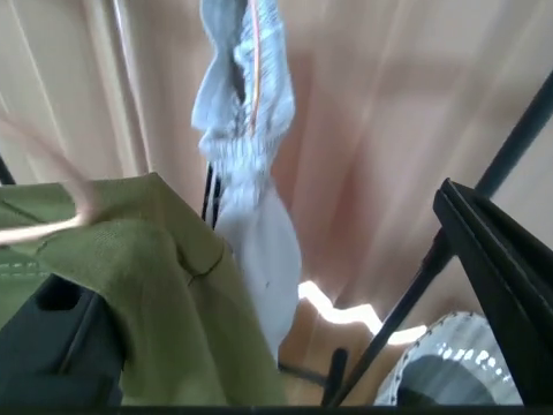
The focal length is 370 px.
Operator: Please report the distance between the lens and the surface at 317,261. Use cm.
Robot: Depth: 87.4 cm.
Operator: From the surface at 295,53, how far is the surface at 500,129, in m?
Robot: Around 0.307 m, point to point.
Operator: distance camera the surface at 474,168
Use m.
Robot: About 0.591 m.
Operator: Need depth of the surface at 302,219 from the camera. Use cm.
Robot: 77.0 cm from the camera.
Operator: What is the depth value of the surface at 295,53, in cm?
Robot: Estimated at 49.4 cm.
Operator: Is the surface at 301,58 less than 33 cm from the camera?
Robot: No.
